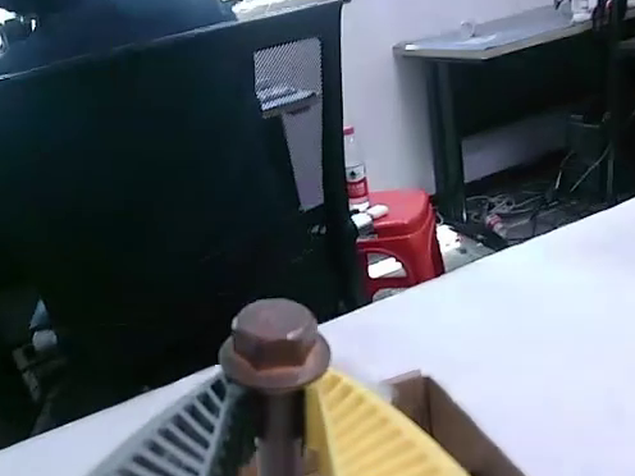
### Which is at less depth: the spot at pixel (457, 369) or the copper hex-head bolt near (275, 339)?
copper hex-head bolt near (275, 339)

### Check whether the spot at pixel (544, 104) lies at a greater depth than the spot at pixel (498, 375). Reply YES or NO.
YES

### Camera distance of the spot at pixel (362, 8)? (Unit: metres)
2.19

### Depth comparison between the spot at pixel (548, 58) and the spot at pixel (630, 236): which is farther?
spot at pixel (548, 58)

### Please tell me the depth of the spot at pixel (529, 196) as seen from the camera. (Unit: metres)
2.21

